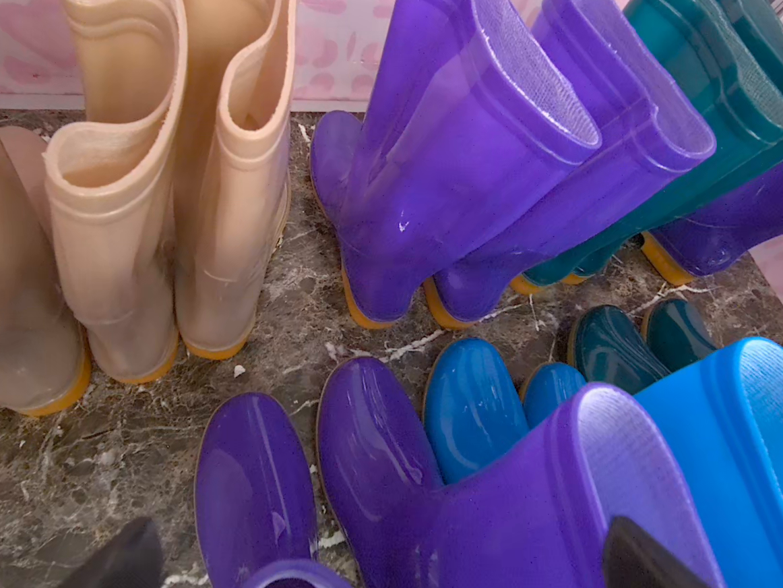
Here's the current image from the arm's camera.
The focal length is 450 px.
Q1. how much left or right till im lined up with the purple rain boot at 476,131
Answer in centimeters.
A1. 5.3cm right.

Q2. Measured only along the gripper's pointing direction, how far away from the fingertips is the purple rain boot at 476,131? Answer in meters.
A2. ~0.189m.

